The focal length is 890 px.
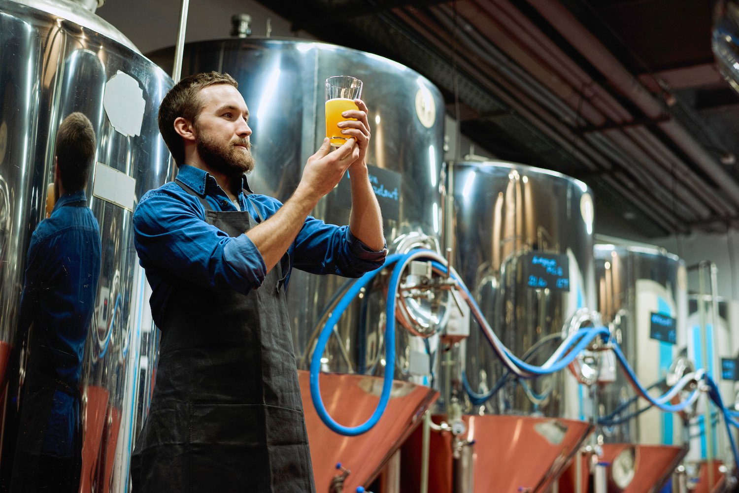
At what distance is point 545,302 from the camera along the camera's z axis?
487 cm

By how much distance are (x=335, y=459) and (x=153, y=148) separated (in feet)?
4.64

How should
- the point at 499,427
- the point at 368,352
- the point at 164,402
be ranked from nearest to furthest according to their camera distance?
the point at 164,402 < the point at 368,352 < the point at 499,427

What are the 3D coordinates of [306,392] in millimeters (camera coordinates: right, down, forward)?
(-235, 543, 3297)

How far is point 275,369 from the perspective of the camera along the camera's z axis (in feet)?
6.40

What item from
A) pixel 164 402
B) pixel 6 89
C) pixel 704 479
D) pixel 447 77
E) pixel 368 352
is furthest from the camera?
pixel 704 479

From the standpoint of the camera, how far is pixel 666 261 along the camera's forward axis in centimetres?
688

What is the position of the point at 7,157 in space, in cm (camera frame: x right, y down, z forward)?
(-95, -23, 233)

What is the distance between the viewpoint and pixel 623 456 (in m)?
6.20

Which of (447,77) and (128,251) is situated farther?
(447,77)

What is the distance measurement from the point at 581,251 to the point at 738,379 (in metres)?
4.57

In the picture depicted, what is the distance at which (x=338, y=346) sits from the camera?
3361 millimetres

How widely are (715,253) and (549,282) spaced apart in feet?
22.5

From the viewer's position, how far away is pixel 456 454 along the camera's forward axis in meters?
4.57

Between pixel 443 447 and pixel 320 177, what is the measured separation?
344 cm

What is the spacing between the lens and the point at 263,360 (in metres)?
1.93

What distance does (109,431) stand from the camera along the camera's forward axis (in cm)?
254

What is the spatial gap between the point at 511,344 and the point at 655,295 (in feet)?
7.60

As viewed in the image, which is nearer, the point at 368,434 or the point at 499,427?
the point at 368,434

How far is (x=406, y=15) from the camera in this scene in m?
5.40

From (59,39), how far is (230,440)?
1.30 m

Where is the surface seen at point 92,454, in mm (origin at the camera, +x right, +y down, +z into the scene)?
(-773, 581, 2480)

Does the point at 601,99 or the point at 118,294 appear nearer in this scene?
the point at 118,294
